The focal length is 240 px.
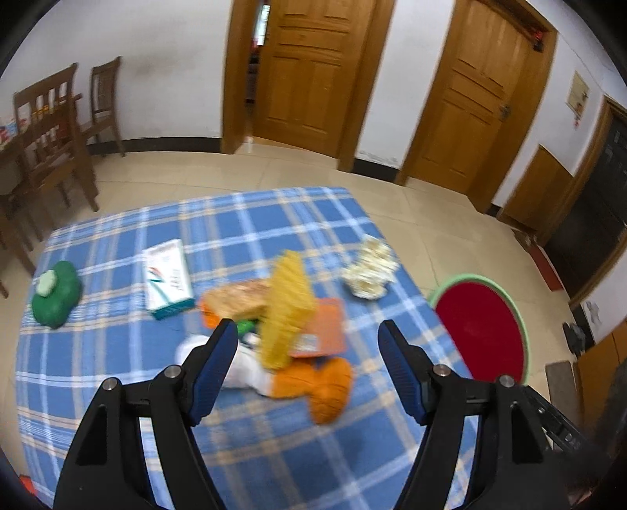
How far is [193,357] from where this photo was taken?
0.256 feet

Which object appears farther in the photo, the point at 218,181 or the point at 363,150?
the point at 363,150

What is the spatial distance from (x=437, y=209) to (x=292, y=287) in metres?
1.787

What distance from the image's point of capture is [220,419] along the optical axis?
0.161 m

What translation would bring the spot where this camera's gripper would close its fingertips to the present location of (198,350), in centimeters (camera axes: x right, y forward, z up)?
(-4.4, -4.8, -0.1)

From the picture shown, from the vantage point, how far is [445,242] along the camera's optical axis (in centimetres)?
135.3

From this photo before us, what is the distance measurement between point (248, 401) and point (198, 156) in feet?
6.046

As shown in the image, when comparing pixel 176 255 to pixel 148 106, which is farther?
pixel 148 106

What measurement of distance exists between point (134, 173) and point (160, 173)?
0.247 metres

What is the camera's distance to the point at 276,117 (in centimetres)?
172.5

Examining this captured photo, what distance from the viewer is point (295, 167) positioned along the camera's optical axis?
1.615 m

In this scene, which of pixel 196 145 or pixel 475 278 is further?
pixel 196 145

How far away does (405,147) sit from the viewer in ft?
4.940

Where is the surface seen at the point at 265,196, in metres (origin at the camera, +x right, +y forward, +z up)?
(-0.072, 0.370, 0.101)

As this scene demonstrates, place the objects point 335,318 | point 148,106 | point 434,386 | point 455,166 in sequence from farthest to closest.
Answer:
1. point 455,166
2. point 148,106
3. point 335,318
4. point 434,386

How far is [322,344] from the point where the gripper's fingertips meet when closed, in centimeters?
5.4

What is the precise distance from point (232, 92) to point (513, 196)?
8.223ft

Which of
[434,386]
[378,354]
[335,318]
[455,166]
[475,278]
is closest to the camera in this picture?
[434,386]

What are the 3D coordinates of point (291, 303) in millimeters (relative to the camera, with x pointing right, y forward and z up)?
(-12, 152, -28)

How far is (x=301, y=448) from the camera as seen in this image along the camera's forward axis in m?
0.155

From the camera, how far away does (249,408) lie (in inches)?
6.79

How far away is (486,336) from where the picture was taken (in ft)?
1.270

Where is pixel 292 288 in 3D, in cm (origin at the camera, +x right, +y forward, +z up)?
(-1.2, 15.8, -1.9)

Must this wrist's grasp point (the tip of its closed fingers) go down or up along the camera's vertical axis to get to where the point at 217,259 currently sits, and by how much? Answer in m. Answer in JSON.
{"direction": "up", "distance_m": 0.035}

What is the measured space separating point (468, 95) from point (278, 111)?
1.568m

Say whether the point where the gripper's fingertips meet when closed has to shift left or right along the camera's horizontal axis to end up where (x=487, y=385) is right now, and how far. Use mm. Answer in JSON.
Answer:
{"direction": "right", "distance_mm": 66}

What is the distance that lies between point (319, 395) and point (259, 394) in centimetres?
5.4
